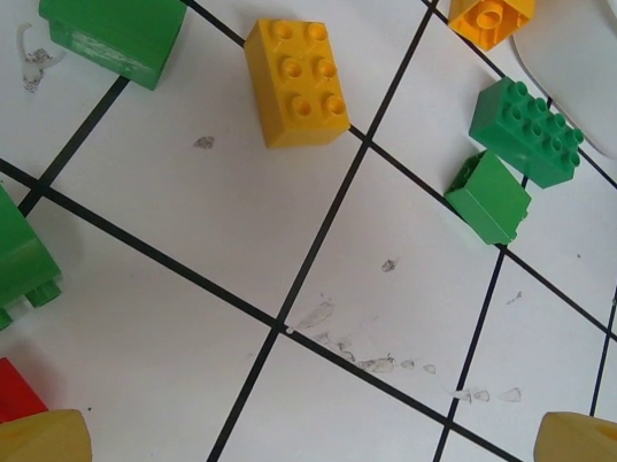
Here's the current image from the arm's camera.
Of the two objects the orange lego at x=293, y=72 and the white container at x=585, y=47, the farther one from the fingertips is the white container.
The orange lego at x=293, y=72, when compared with the green brick at x=513, y=124 in the photo, sits on the left.
Toward the white container at x=585, y=47, the green brick at x=513, y=124 must move in the image in this vertical direction: up.
